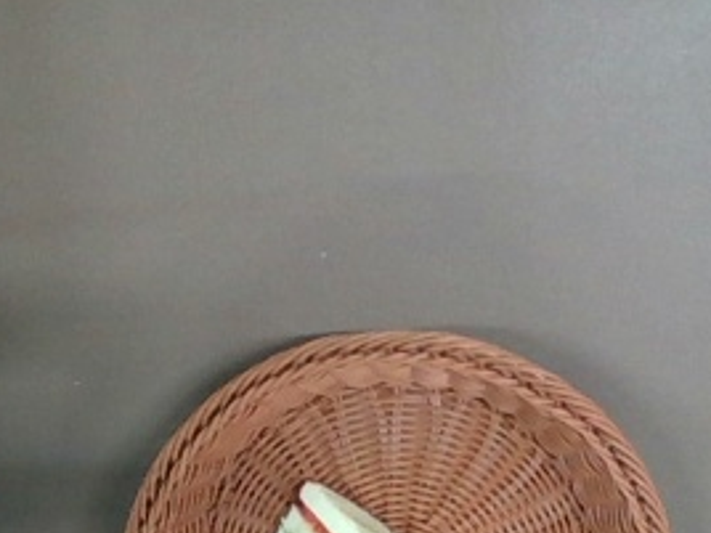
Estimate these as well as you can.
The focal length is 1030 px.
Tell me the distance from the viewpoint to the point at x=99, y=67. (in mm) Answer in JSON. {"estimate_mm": 546}
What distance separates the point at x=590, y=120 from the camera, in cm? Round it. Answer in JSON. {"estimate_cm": 54}
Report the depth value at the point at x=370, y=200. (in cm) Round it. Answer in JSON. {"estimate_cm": 55}
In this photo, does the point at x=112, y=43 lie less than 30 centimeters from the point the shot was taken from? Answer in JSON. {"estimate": false}
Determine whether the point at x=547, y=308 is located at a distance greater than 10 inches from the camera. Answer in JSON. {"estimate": true}
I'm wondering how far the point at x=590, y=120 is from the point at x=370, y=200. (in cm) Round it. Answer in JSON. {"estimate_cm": 12}
